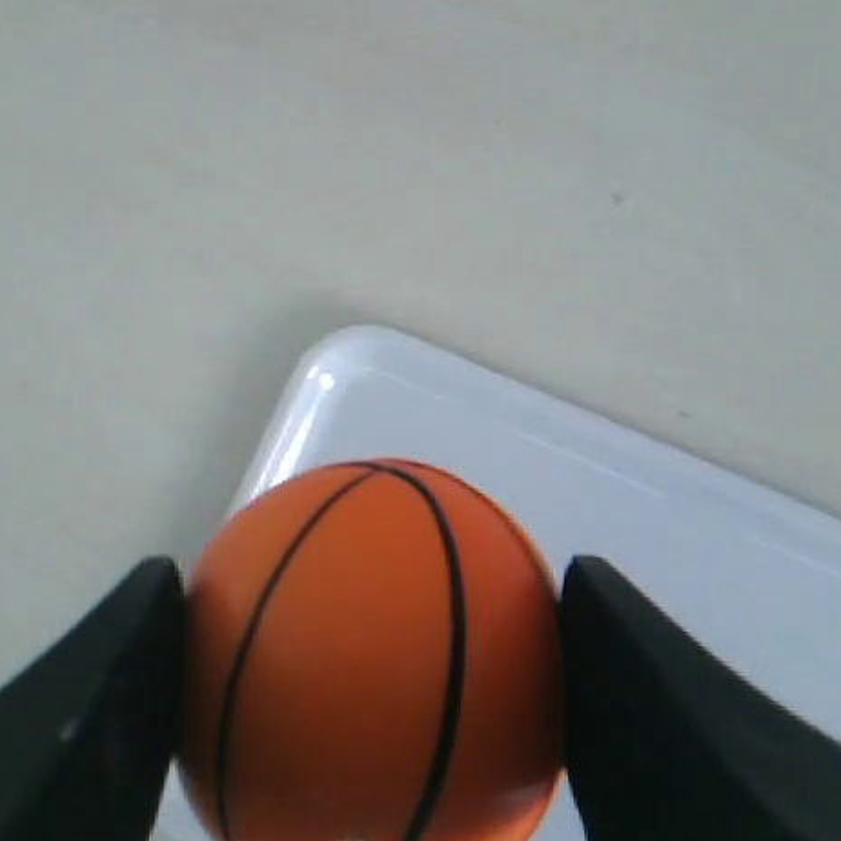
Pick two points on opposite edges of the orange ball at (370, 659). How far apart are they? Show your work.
True span ≈ 4.5 cm
Opposite edges: (186, 659), (559, 659)
Apparent span = 559 - 186 = 373 px
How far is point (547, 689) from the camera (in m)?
0.108
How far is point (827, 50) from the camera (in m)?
0.337
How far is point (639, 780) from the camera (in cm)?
8.9
